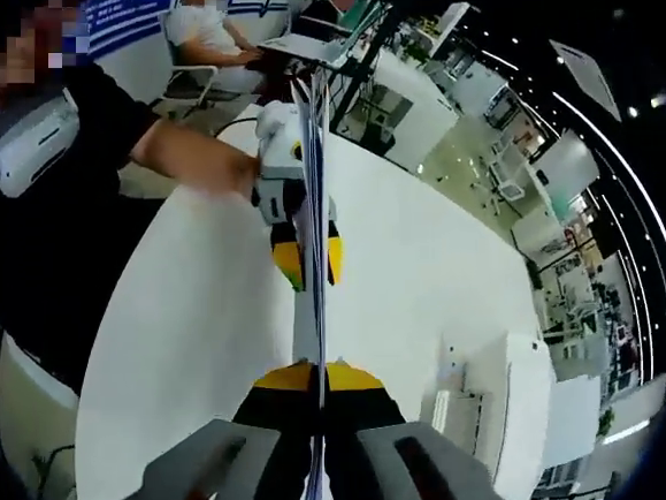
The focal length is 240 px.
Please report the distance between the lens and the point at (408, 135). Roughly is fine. It's roughly 1882 mm from the lens.
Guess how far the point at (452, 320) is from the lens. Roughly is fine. 471 mm.
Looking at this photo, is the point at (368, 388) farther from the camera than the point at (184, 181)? no
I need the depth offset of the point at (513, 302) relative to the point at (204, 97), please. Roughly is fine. -421 mm, approximately.
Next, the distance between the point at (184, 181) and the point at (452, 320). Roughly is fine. Roughly 605 mm in a straight line.
